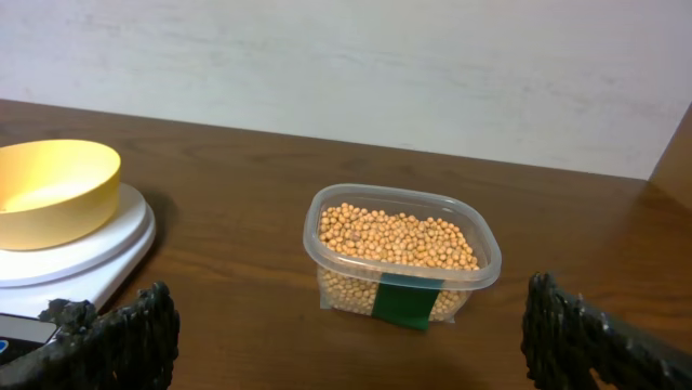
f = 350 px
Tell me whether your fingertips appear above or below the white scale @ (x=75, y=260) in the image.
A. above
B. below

B

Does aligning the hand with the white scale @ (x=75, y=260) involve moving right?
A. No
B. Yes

A

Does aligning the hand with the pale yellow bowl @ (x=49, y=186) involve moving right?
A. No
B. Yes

A

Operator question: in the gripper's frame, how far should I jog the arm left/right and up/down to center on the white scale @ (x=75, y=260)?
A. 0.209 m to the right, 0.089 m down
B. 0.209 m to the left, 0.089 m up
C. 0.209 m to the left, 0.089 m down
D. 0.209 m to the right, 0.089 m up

C

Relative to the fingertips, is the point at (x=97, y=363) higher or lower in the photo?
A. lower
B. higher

A

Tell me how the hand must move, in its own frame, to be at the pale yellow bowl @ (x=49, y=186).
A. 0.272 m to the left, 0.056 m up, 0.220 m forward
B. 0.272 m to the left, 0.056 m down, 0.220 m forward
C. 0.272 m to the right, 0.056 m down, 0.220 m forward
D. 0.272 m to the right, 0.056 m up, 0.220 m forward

B

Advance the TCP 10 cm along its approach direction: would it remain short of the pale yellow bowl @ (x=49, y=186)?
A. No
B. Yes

B

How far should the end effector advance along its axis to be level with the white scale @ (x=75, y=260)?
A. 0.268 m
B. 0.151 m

B

